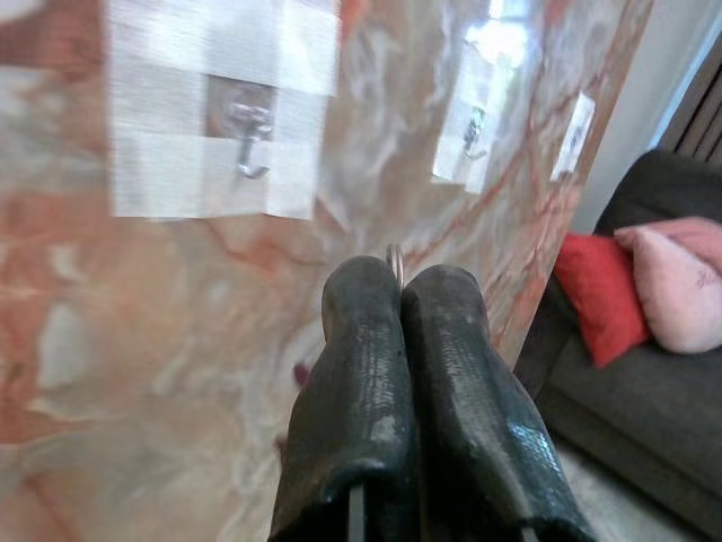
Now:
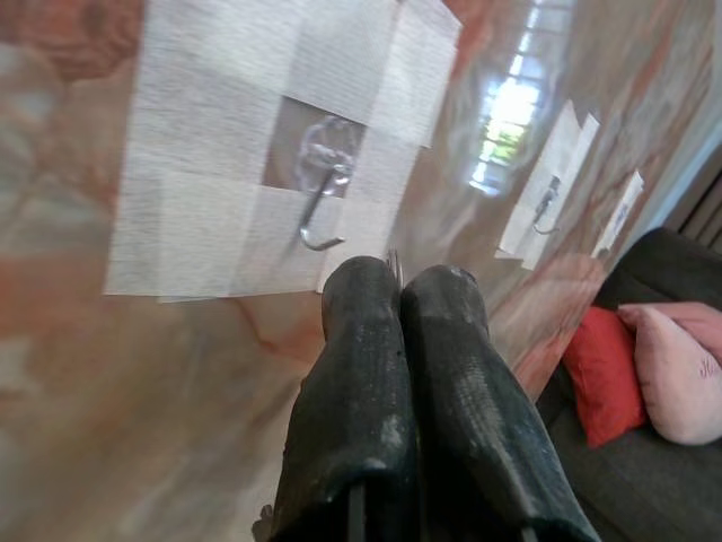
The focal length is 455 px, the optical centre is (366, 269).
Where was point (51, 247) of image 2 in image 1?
[76, 186]
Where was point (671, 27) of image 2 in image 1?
out of view
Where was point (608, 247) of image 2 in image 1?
[571, 169]
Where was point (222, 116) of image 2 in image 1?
[167, 93]
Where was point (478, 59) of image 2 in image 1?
[363, 21]
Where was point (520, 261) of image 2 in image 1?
[462, 186]
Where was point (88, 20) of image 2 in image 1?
[74, 47]
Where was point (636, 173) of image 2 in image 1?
[581, 95]
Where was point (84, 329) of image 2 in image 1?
[104, 240]
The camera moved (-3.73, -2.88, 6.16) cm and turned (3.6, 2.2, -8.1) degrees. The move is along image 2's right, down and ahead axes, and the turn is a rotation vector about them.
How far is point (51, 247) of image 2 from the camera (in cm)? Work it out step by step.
In image 1: (76, 186)
Lens distortion: small
Without the rotation = (76, 186) rotated by (-3.6, -2.2, 8.1) degrees = (68, 172)
Disparity in y = 172 - 247 = -75 px
Pixels from centre = 172 - 269 = -97 px
Depth = (focal length * move down - pixels from centre * move ahead) / disparity = (455 * (-2.88) - (-97) * 6.16) / (-75) = (-1310.4 - (-597.52)) / (-75) = -712.88 / (-75) = 9.5 cm
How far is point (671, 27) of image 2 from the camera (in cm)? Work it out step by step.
In image 1: out of view, so can't triangulate
Depth ≈ 35.7 cm
